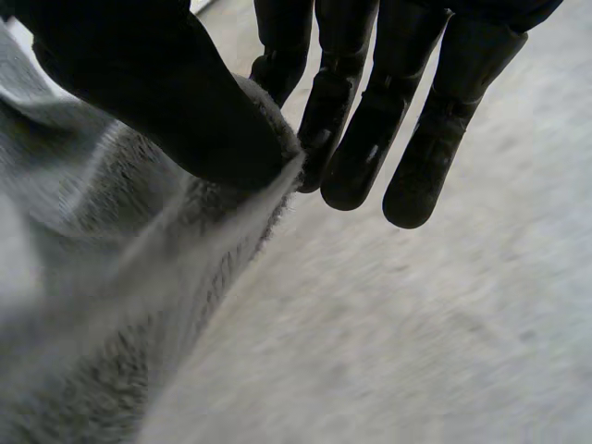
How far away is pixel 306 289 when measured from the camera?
56.7cm

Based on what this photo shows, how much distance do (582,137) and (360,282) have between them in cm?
43.2

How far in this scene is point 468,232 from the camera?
0.56m

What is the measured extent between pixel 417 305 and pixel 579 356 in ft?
0.67

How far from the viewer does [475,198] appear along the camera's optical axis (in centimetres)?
57.9

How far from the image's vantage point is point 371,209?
60.5 cm

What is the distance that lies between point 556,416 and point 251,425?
0.39 m

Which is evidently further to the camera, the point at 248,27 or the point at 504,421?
the point at 248,27

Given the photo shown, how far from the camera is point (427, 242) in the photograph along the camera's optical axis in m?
0.56

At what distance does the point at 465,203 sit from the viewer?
57.8 centimetres

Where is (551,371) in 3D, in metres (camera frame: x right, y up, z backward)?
(0.334, -0.196, -0.465)

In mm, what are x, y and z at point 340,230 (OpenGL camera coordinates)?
(79, -19, -599)

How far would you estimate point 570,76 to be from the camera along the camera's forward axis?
2.071 ft

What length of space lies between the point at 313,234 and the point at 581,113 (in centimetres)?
49.0

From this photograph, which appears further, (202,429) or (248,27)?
(248,27)

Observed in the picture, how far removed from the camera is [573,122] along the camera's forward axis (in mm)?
597

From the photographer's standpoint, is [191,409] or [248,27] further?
[248,27]
